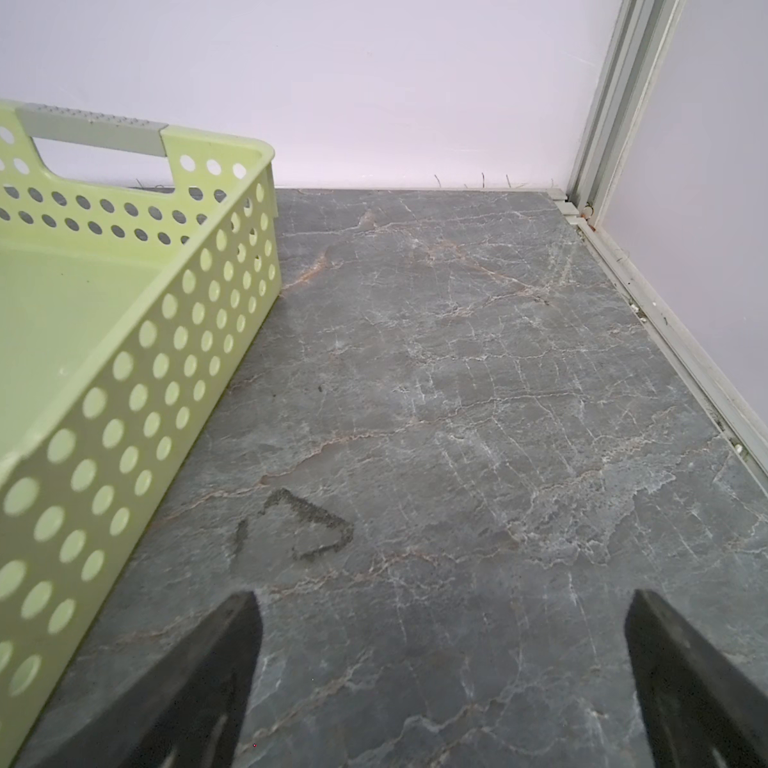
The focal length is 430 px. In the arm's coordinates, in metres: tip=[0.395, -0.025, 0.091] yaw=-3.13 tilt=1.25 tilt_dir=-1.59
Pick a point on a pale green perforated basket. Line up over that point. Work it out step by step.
Pale green perforated basket: at (45, 313)
Going straight down, the gripper lands at: (421, 697)
Error right in the image ~ -0.219 m
Error up in the image ~ 0.167 m
Image right, in the arm's axes = (cos(yaw), sin(yaw)) = (cos(-3.13), sin(-3.13)) = (-1.000, -0.012)
Image up, in the arm's axes = (-sin(yaw), cos(yaw)) = (0.012, -1.000)
Move = error right * image right + error up * image up = -0.219 * (-1.000, -0.012) + 0.167 * (0.012, -1.000) = (0.221, -0.164) m
Goal = tip + move = (0.395, -0.025) + (0.221, -0.164) = (0.616, -0.189) m
Distance to move = sqrt(0.221**2 + (-0.164)**2) = 0.275 m
Lined up before moving (within 0.02 m)? 0.275 >= 0.02, so no
